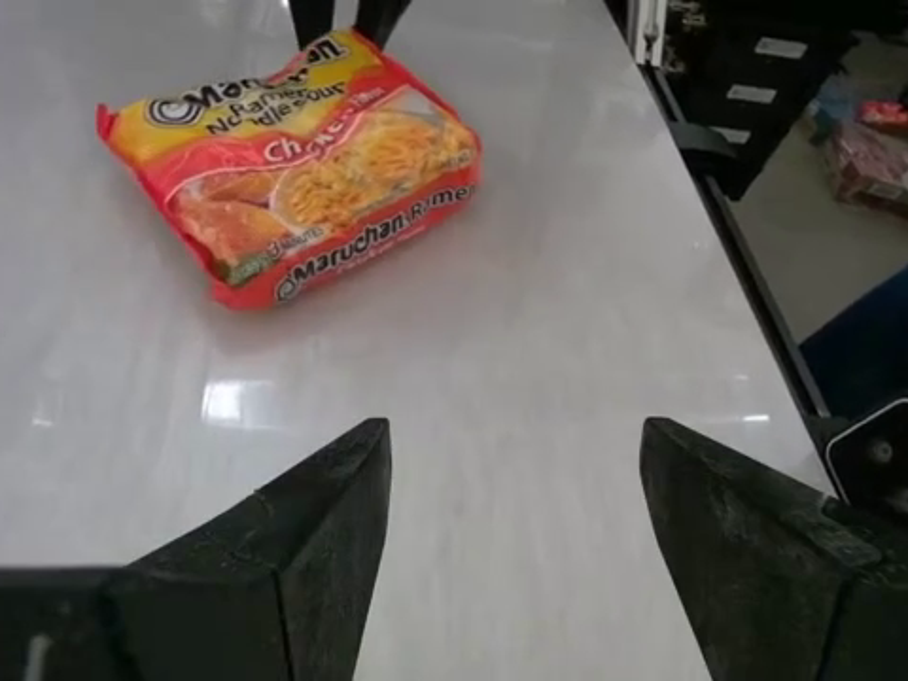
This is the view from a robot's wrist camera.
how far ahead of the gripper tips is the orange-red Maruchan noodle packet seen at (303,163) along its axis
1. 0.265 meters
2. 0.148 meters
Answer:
2
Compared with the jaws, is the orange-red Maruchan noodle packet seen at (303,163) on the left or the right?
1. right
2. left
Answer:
2
